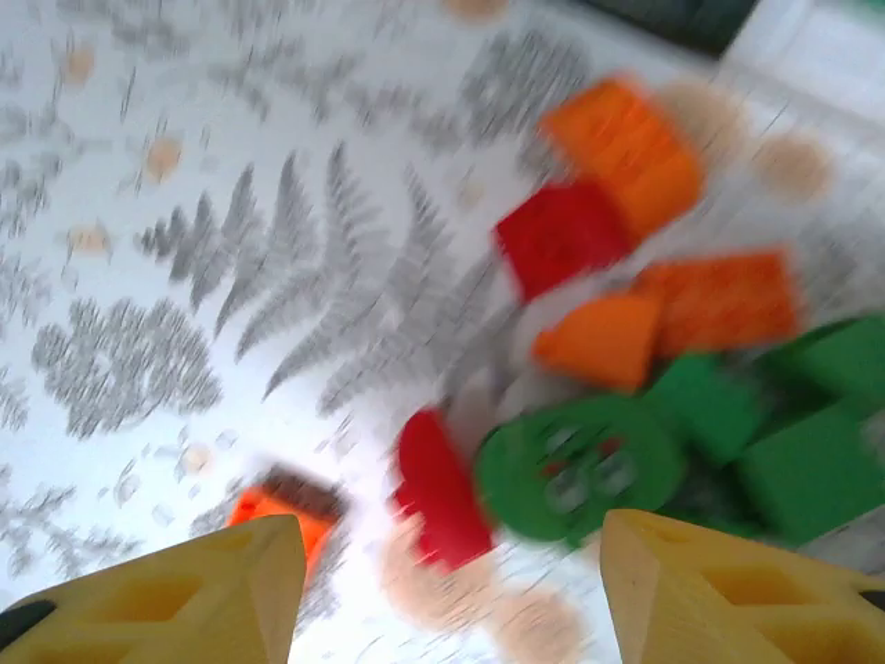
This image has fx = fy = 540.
**Question:** If the small green plastic lego brick at (812, 476) rolls and bumps the orange brick at (622, 144), does the orange brick at (622, 144) get pushed right or left as the camera sees it?
(A) right
(B) left
**Answer:** B

**Question:** Does hugging the left side of the frame give less or more clearance from the orange brick at (622, 144) than hugging the right side?
(A) less
(B) more
**Answer:** B

**Question:** Reading the photo as a north-up map, which of the orange brick at (622, 144) or the small green plastic lego brick at (812, 476) would you reach first when walking in from its southern edge?
(A) the orange brick
(B) the small green plastic lego brick
**Answer:** B

